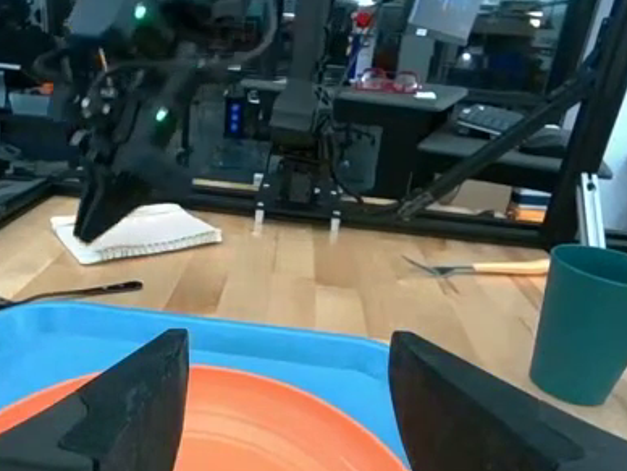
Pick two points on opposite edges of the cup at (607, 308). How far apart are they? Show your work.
True size: about 12.4 cm
Edges: (590, 405), (618, 254)
Size in pixels = sqrt((618 - 590)^2 + (405 - 254)^2) = 154 px
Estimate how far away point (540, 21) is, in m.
3.731
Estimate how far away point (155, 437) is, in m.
0.080
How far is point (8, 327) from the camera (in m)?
0.418
